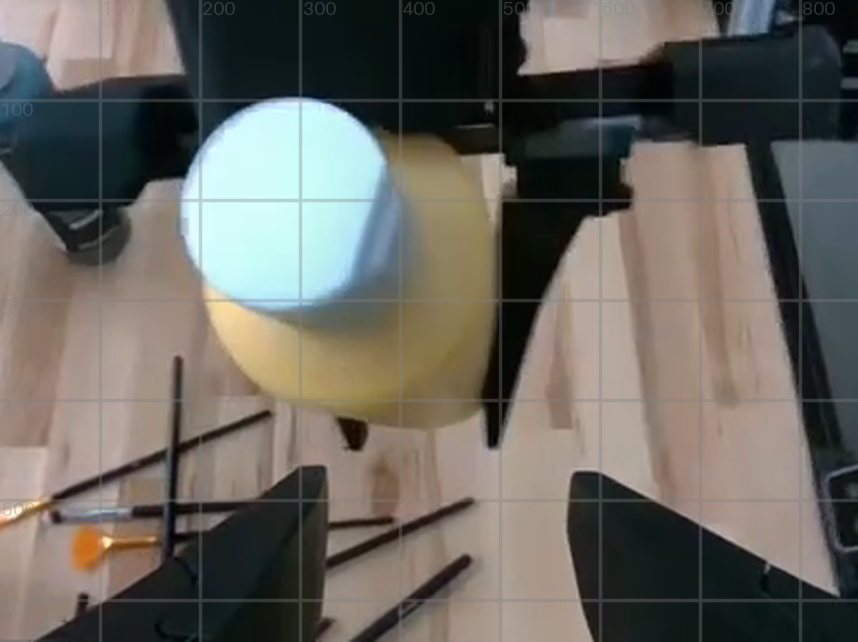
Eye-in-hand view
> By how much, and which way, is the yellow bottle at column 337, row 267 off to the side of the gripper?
In the left-right direction, the yellow bottle at column 337, row 267 is displaced from the claw by 1.6 cm left.
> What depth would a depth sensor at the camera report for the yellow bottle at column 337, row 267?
The distance between the camera and the yellow bottle at column 337, row 267 comes out to 8.2 cm.
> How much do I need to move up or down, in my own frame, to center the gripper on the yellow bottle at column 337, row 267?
In tool coordinates, the vertical delta from the gripper's pointing axis to the yellow bottle at column 337, row 267 is 4.1 cm up.
